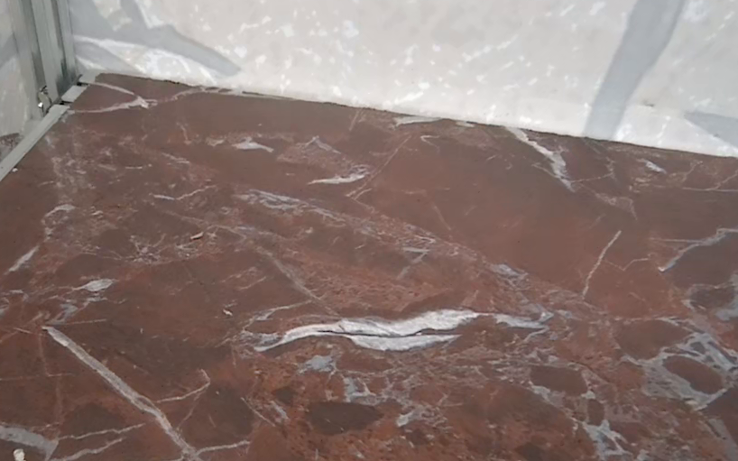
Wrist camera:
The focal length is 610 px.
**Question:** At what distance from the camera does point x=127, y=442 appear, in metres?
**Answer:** About 0.202 m.

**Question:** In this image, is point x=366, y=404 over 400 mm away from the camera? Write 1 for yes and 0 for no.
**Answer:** 0

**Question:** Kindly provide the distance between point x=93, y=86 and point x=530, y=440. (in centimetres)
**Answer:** About 33.5 cm.

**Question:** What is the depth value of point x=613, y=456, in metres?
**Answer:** About 0.245 m.

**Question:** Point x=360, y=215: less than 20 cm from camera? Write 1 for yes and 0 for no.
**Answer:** 0

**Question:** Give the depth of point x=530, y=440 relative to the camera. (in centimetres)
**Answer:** About 24.3 cm.

